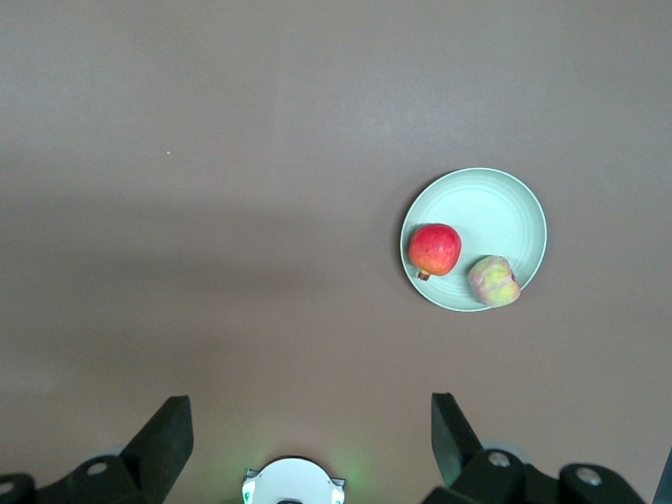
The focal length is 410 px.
estimated depth of the plate - 62 cm
the fruit @ (435,247) physical width - 7 cm
the fruit @ (435,247) distance from viewpoint - 57 cm
